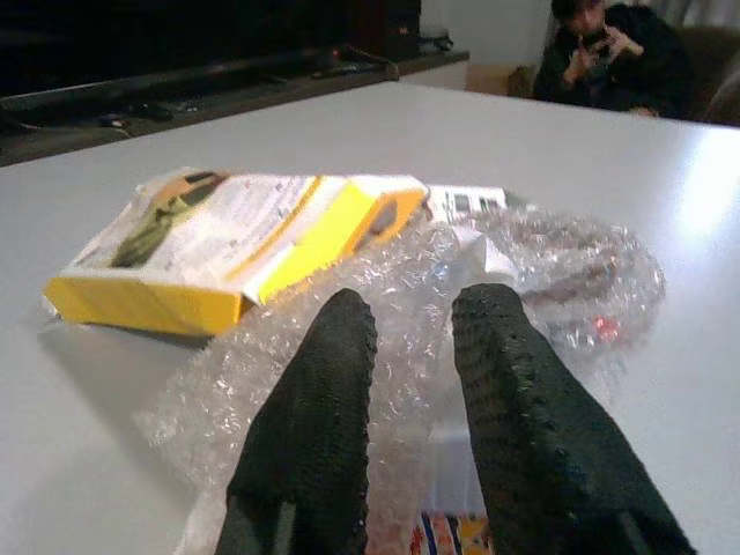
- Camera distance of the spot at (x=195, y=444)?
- The z-distance from the camera to the spot at (x=195, y=444) is 5.1in.
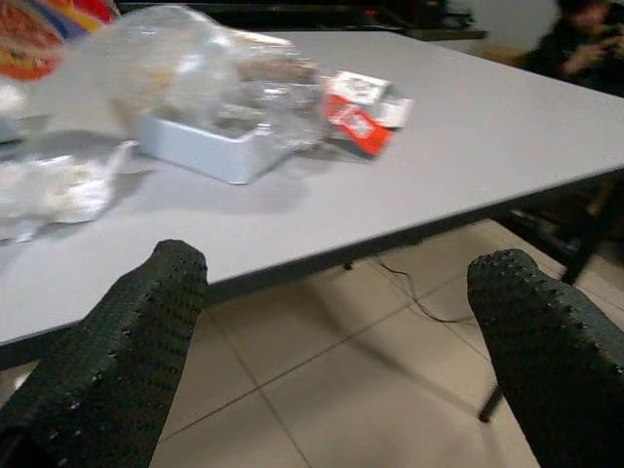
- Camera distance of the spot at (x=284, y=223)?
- The z-distance from the camera to the spot at (x=284, y=223) is 9.7in.
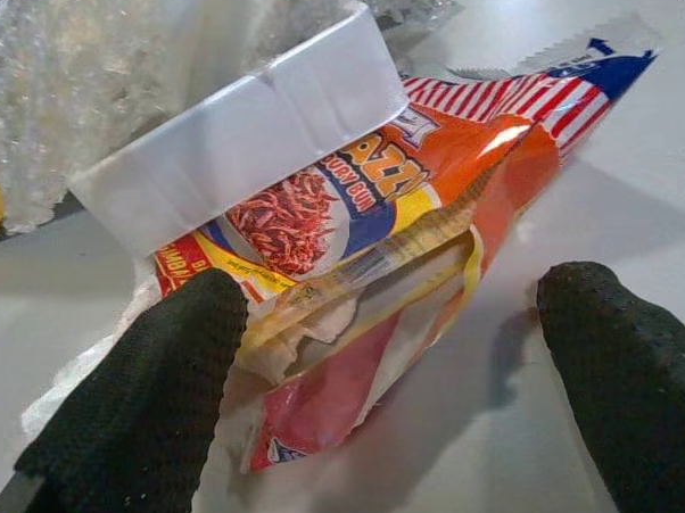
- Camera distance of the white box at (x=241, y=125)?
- The z-distance from the camera to the white box at (x=241, y=125) is 4.8in.
